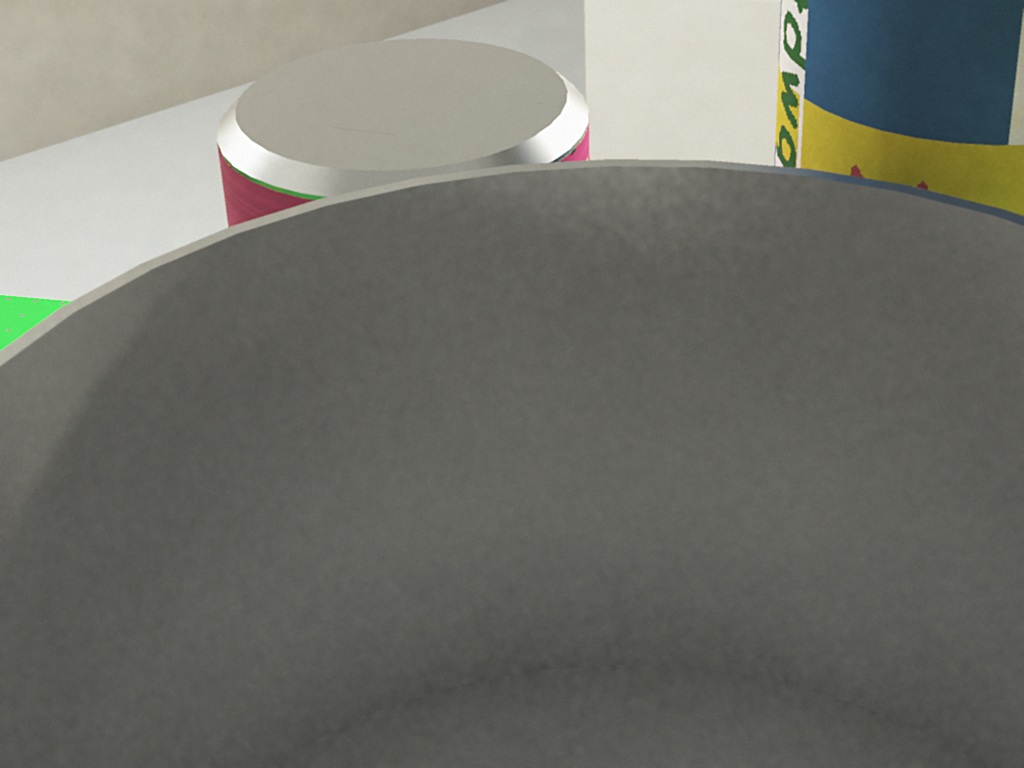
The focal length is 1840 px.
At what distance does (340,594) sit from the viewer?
13.84 inches

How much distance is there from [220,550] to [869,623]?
0.410ft

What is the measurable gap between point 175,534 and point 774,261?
0.12 m

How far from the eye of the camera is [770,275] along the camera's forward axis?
328mm

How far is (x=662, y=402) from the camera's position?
0.35m

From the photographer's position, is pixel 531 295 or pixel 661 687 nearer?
pixel 531 295

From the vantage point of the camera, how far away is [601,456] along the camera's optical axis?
0.35 m

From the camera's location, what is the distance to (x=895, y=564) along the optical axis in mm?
345

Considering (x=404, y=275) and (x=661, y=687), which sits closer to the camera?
(x=404, y=275)

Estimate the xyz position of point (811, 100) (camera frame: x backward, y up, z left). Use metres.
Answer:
(-0.340, 0.052, -0.055)

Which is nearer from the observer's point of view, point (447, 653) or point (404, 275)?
point (404, 275)

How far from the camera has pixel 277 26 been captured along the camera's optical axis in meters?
3.11

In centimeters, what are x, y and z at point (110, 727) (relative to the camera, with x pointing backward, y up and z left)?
(-31.5, -5.9, 6.9)

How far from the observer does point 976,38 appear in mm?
312

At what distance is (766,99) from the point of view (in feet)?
8.40

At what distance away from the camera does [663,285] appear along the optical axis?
33.4cm

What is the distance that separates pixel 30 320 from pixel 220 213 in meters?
2.21

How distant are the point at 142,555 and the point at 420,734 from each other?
78 millimetres

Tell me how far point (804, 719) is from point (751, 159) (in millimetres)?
2300

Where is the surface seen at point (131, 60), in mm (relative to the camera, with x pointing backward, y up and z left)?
(-2957, 519, 611)

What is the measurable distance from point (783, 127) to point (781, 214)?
1.55 inches
